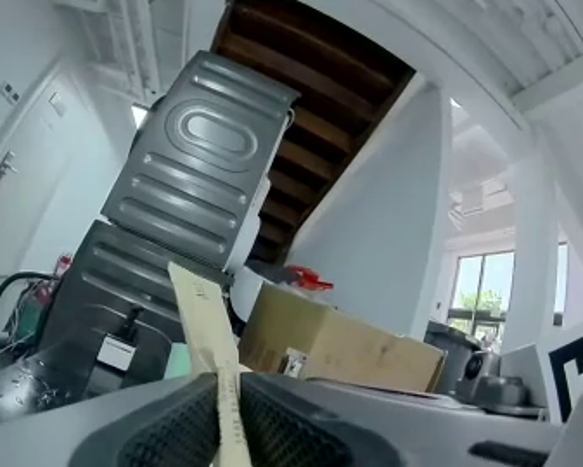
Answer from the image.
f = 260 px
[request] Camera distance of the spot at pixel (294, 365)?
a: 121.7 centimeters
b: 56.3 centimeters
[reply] b
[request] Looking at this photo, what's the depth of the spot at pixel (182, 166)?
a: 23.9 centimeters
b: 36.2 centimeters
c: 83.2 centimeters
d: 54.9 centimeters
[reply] c
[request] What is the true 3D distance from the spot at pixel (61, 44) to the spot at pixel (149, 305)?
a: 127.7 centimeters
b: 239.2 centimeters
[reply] b
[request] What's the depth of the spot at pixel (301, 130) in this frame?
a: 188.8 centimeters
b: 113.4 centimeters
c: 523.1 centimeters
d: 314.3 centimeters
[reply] a
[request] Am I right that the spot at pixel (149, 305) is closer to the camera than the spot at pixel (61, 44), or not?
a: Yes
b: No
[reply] a
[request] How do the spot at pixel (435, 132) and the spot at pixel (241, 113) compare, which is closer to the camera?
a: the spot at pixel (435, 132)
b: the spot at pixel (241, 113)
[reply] b
